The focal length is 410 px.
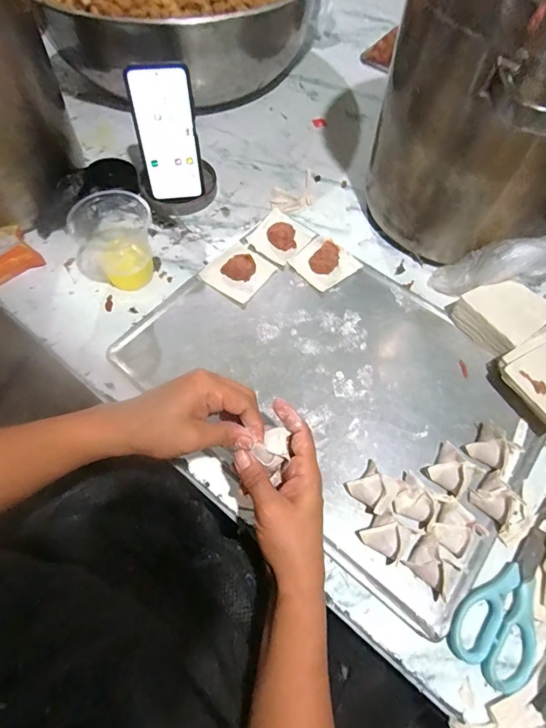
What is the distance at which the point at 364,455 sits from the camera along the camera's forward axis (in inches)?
17.43

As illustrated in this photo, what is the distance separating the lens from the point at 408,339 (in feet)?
1.688

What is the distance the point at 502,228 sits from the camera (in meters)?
0.500

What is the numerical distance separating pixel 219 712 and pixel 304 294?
433mm

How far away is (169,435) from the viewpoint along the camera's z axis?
0.309 meters

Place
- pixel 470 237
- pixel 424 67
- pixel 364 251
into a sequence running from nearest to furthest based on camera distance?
1. pixel 424 67
2. pixel 470 237
3. pixel 364 251

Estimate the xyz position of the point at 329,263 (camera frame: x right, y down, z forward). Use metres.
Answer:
(0.078, -0.138, 0.556)

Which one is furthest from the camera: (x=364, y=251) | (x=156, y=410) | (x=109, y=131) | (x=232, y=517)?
(x=109, y=131)

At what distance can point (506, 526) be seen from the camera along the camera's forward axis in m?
0.406

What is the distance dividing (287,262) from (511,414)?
0.336 meters

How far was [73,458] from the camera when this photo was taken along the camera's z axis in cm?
30.9

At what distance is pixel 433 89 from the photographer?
1.520ft

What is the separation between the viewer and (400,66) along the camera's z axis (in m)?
0.491

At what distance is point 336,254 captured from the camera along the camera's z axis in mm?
564

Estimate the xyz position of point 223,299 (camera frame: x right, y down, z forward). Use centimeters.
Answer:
(-6.5, -8.4, 53.1)

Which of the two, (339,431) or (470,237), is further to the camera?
(470,237)

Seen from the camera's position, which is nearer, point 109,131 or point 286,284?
point 286,284

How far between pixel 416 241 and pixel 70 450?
504mm

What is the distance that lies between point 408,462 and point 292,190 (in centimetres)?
44.9

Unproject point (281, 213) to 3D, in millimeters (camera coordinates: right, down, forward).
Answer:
(12, -224, 603)

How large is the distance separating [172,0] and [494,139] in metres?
0.573

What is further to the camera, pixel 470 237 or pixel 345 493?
pixel 470 237

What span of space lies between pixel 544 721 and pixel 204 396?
385mm
